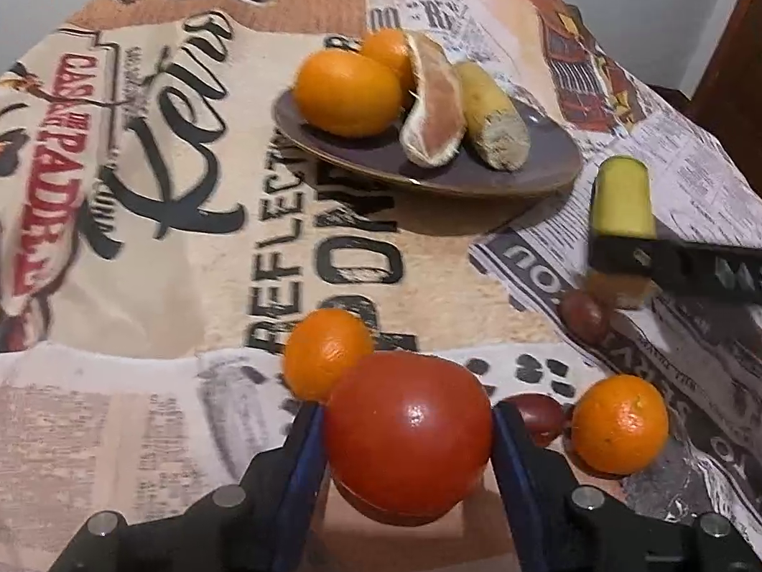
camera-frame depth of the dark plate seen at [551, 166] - 0.25 meters
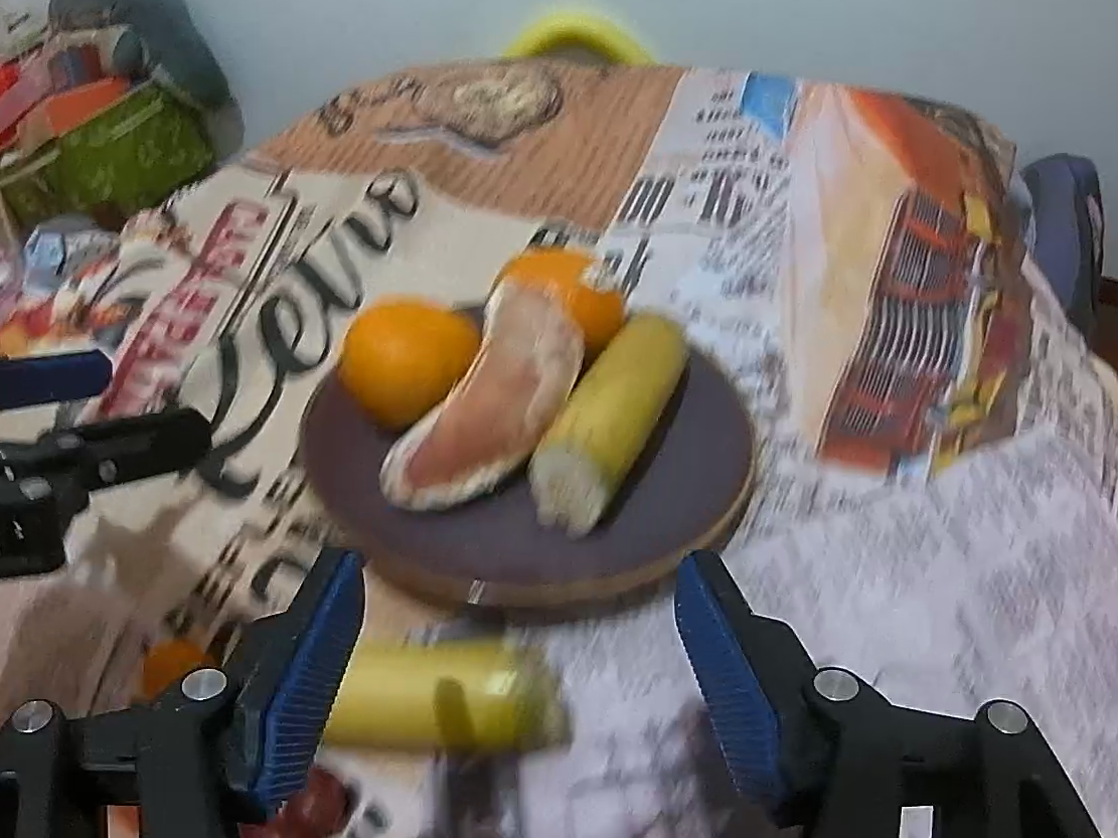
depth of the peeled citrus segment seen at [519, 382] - 0.24 meters
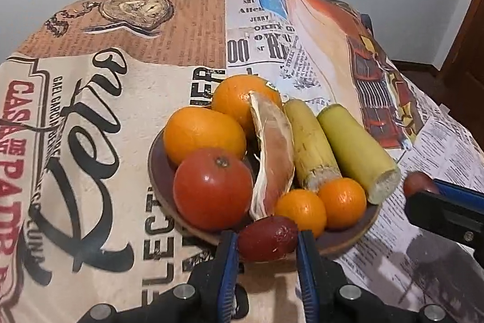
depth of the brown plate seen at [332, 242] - 0.17 meters
